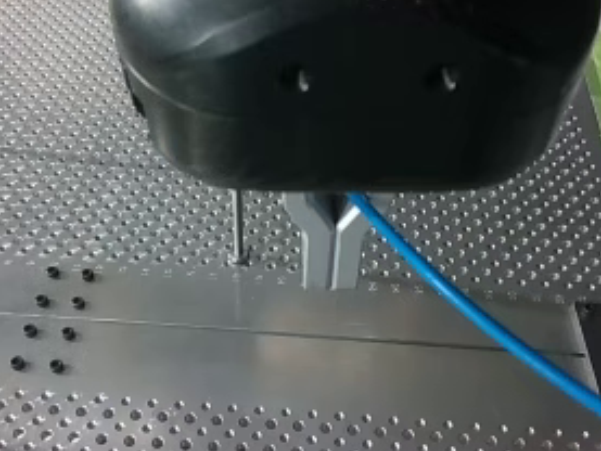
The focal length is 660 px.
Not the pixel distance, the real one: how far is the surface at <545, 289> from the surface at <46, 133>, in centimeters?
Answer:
51.8 cm
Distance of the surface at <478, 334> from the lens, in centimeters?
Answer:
54.8 cm
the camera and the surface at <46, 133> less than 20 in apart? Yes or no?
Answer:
no
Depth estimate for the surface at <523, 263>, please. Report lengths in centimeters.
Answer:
60.3 cm
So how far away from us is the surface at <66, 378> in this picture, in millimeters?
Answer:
500 mm
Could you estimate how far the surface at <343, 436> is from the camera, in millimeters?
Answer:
480 mm
